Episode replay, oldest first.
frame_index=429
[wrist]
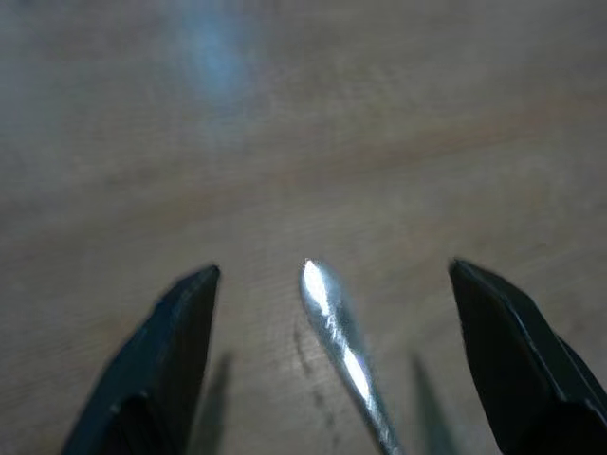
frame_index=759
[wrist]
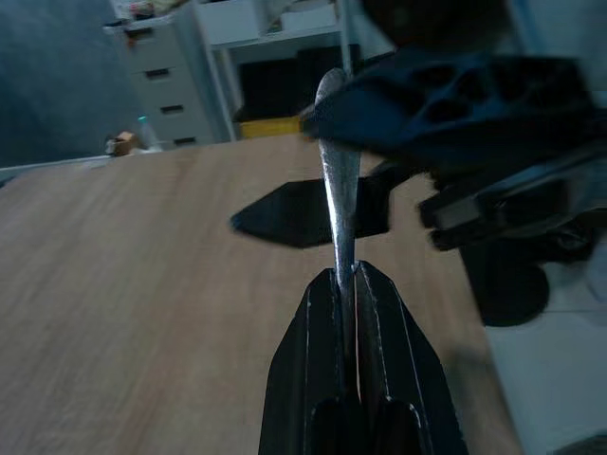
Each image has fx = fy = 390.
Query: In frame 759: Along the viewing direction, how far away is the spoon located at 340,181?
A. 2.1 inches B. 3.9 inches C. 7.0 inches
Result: B
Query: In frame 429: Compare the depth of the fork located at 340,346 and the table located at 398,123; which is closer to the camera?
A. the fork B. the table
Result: A
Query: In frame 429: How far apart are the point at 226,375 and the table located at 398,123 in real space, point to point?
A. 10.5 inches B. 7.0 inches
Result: B
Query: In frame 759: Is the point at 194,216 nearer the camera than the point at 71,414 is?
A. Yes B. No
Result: B
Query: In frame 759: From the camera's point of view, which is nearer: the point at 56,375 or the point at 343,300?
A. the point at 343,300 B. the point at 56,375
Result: A
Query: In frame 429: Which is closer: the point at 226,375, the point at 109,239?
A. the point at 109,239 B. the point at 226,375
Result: B
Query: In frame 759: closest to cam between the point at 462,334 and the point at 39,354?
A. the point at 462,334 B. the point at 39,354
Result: A
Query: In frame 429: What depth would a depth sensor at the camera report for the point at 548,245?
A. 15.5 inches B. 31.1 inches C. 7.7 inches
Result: C
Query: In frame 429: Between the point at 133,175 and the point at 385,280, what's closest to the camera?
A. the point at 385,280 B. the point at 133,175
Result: A
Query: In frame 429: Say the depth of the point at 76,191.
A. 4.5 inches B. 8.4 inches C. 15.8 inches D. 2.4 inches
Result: B
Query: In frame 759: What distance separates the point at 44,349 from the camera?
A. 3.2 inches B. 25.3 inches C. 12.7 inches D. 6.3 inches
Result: C
